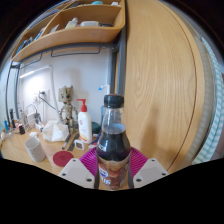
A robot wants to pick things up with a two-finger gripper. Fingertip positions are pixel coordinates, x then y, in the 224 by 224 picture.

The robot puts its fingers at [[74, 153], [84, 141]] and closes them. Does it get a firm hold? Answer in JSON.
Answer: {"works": false, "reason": "blocked"}

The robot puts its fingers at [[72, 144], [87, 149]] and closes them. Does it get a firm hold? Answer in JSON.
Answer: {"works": true}

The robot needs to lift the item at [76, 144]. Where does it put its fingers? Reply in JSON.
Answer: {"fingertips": [[73, 144], [86, 148]]}

